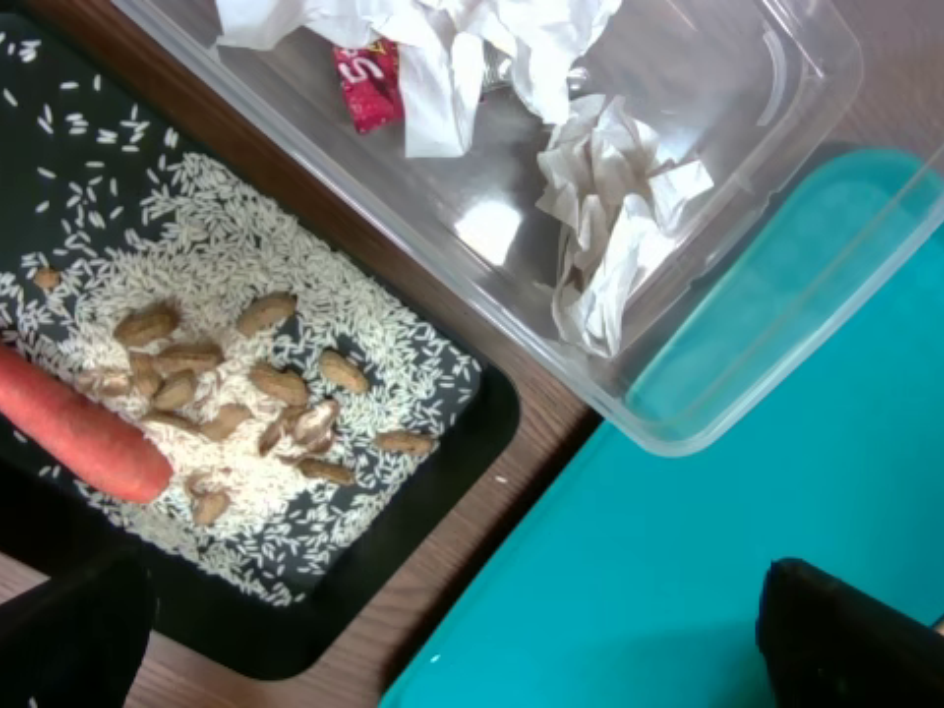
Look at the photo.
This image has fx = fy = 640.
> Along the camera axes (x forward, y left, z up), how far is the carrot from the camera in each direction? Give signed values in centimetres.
(26.8, 15.8, -3.3)
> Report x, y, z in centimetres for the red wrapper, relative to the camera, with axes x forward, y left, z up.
(22.5, 3.2, 10.2)
